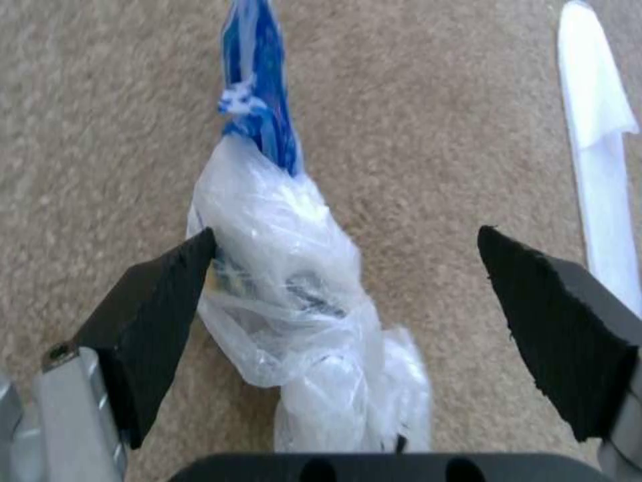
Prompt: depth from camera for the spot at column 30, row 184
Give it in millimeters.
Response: about 117 millimeters

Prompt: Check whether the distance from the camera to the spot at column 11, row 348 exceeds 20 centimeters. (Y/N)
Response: N

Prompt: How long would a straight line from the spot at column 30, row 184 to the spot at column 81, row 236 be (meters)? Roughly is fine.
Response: about 0.02 meters

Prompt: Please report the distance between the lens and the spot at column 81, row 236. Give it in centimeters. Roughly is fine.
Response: about 12 centimeters

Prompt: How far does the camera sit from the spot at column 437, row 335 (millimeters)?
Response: about 190 millimeters

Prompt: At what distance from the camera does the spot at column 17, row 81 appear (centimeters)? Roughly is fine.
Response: about 12 centimeters

